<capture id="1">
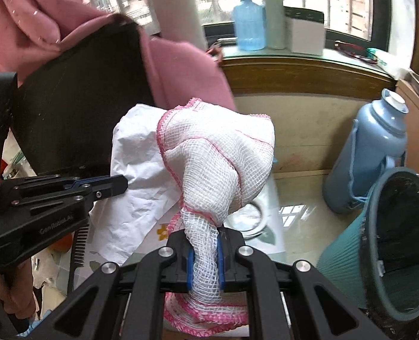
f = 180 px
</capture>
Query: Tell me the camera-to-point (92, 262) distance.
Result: 365mm
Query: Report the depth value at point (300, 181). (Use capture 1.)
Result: 567mm
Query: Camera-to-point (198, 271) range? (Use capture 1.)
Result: 78mm
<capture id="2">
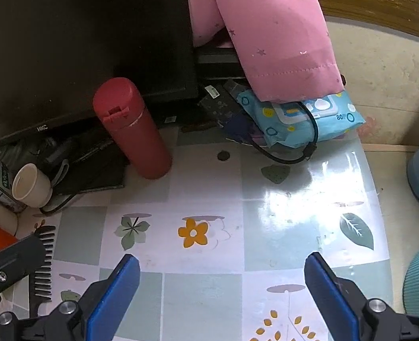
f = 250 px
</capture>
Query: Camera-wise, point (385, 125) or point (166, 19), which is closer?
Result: point (166, 19)
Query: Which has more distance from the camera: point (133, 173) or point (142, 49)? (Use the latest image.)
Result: point (133, 173)
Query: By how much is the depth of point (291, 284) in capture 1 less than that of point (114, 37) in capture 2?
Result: 184mm
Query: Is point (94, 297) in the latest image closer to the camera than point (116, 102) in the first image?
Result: yes
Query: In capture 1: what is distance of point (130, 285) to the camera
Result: 60mm
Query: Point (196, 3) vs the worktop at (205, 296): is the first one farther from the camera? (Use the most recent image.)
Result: no
